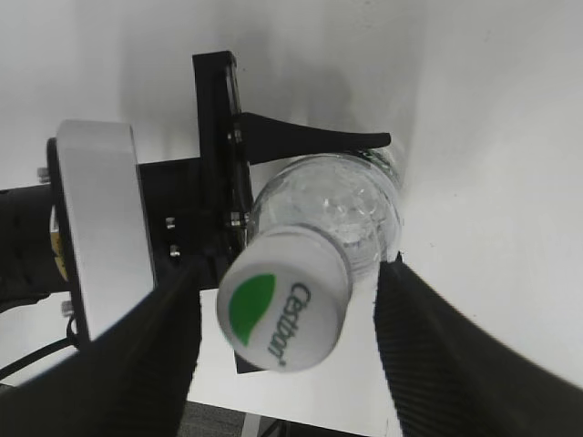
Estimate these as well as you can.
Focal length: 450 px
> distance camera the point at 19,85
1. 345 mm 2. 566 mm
1
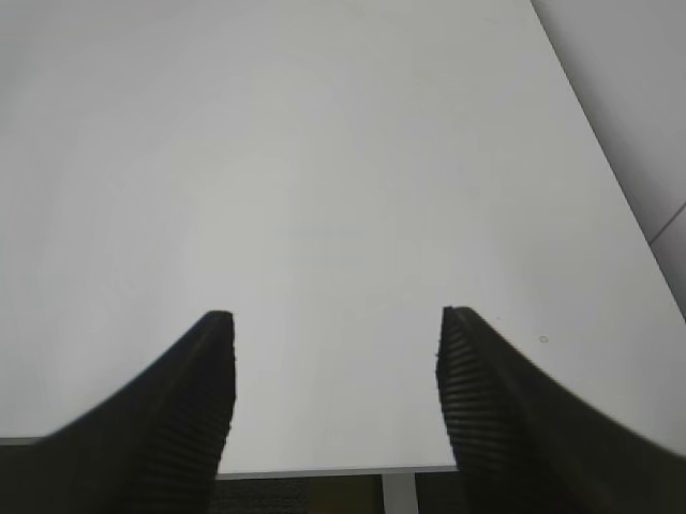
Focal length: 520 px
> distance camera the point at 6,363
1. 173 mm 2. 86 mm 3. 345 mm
3
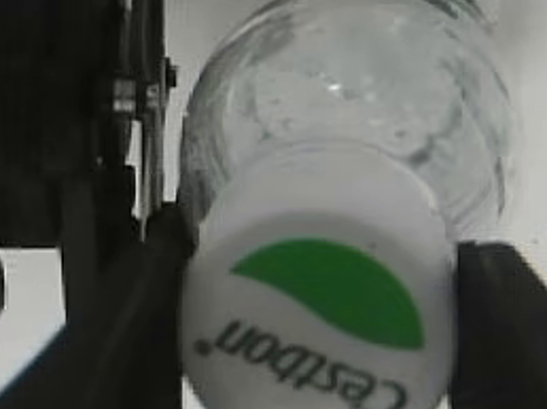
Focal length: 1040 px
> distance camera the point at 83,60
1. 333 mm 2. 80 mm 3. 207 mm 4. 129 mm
3
